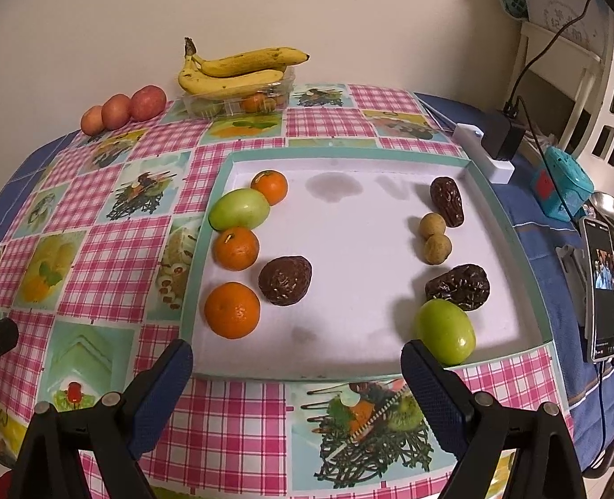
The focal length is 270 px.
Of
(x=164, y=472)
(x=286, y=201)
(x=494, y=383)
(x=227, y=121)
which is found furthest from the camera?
(x=227, y=121)

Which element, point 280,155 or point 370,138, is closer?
point 280,155

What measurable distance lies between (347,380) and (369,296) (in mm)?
71

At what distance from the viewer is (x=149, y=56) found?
410mm

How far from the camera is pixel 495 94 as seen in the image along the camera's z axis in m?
0.473

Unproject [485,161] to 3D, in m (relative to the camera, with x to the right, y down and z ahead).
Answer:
(0.257, -0.130, 0.316)

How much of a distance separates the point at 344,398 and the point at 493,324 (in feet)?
0.480

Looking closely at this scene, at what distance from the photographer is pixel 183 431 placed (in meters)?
0.145

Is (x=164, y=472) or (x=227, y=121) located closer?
(x=164, y=472)

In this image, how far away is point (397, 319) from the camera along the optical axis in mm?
199

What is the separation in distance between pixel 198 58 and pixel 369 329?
48.6 cm

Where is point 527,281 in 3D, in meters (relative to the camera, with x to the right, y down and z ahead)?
(0.210, 0.026, 0.196)

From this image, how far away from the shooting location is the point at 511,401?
0.493ft

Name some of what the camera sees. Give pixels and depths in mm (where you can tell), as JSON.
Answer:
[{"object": "dark wrinkled fruit", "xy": [285, 280], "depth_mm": 190}, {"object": "green fruit", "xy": [238, 208], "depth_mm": 225}, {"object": "phone", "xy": [603, 291]}, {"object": "clear plastic box", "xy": [243, 102]}, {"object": "power strip", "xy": [487, 153], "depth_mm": 316}, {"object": "teal box", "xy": [563, 184]}]

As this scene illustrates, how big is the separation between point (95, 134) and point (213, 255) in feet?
1.758

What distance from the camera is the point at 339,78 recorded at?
48.9 cm

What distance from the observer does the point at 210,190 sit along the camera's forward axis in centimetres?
29.7

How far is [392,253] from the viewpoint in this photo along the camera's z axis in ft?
0.773
